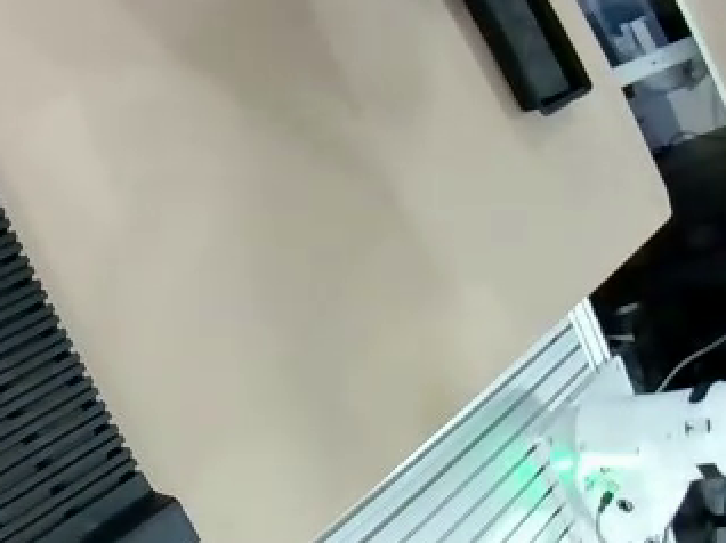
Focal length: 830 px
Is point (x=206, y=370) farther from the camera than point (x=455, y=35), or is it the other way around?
point (x=455, y=35)
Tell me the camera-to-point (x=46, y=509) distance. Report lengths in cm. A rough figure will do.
41
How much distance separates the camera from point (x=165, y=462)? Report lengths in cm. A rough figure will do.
50
